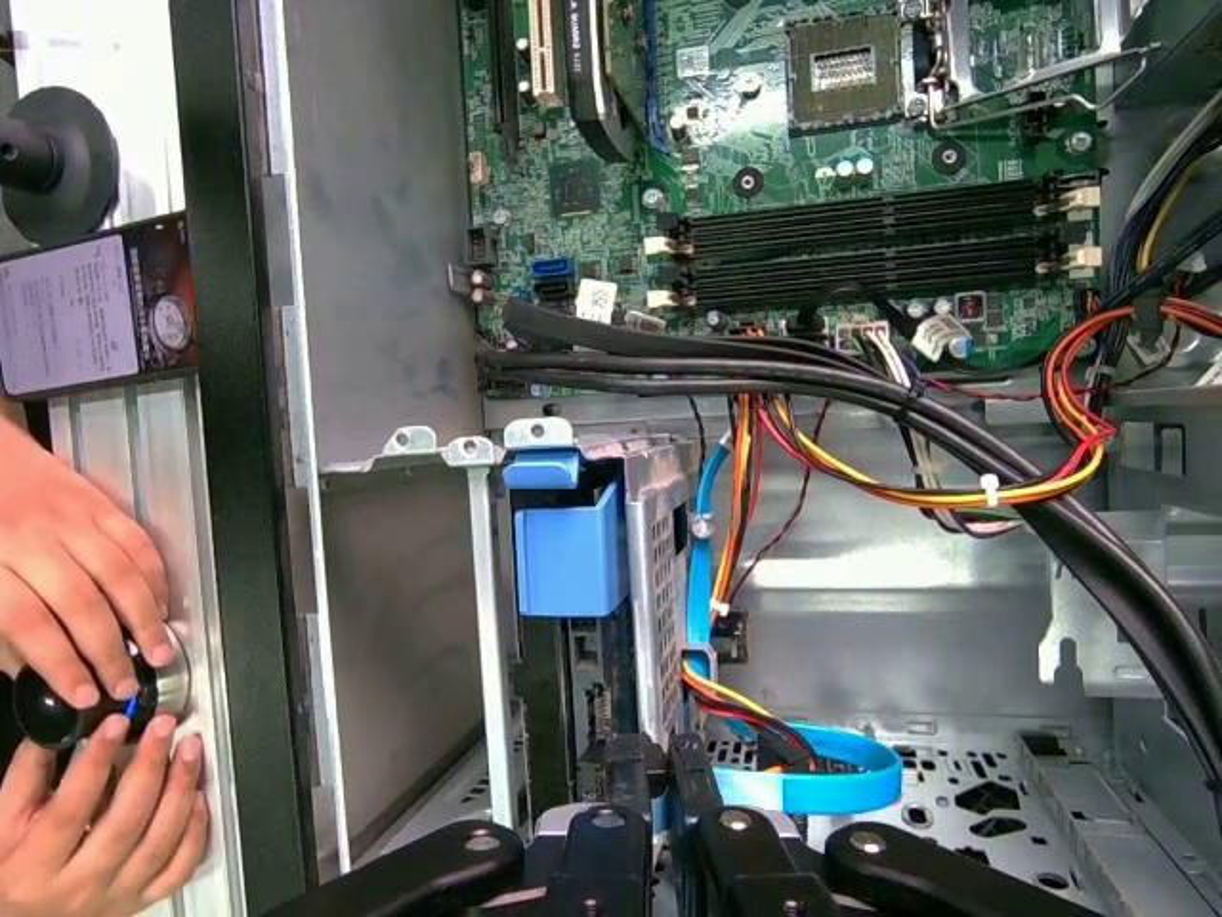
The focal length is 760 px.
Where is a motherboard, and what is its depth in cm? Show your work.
Position in the image: (694, 167)
Edge pixels: (472, 185), (1096, 185)
Size in the image = 1096 - 472 = 624 px
Real size ≈ 24.0 cm
Depth = focal length * real size / size in the image = 760 * 24.0 / 624 = 29.2 cm
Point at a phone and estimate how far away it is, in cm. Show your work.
Position in the image: (96, 310)
Edge pixels: (81, 241), (108, 384)
Size in the image = sqrt((108 - 81)^2 + (384 - 241)^2) = 146 px
Real size ≈ 7.7 cm
Depth = focal length * real size / size in the image = 760 * 7.7 / 146 = 40.1 cm
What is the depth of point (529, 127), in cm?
32.2
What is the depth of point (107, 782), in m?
0.384
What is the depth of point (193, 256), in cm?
18.3
